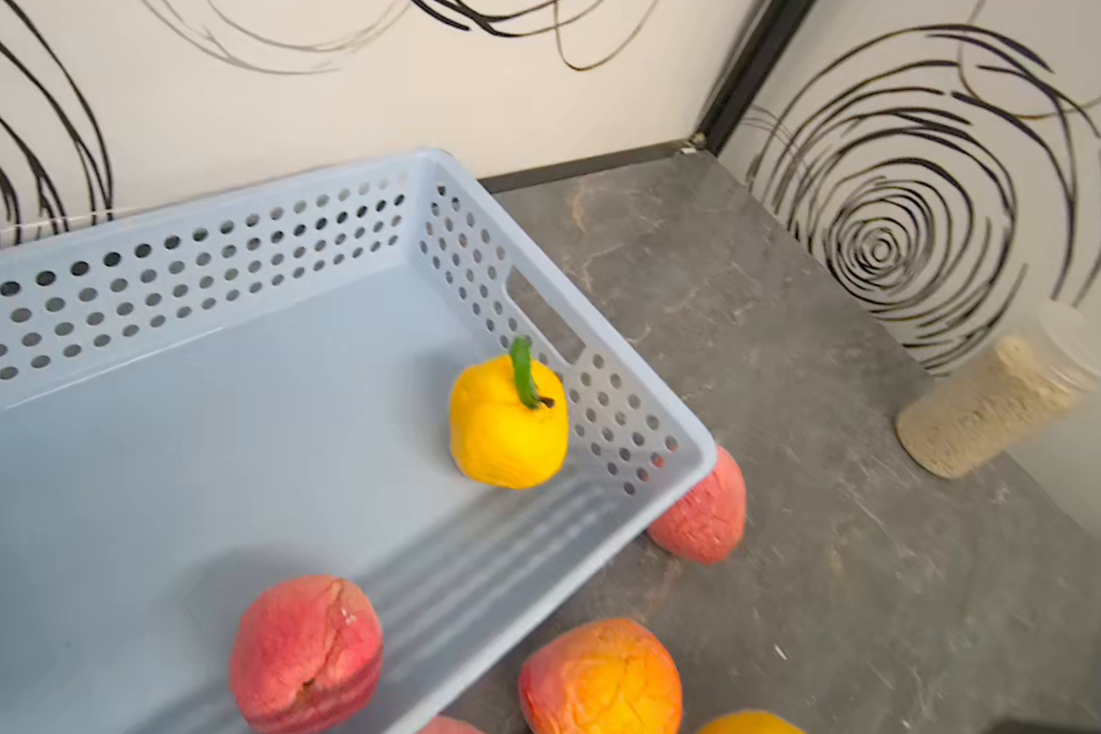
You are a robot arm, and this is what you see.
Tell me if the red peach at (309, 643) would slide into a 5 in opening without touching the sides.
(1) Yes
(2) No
(1)
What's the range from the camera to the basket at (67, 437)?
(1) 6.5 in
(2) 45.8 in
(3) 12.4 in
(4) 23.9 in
(3)
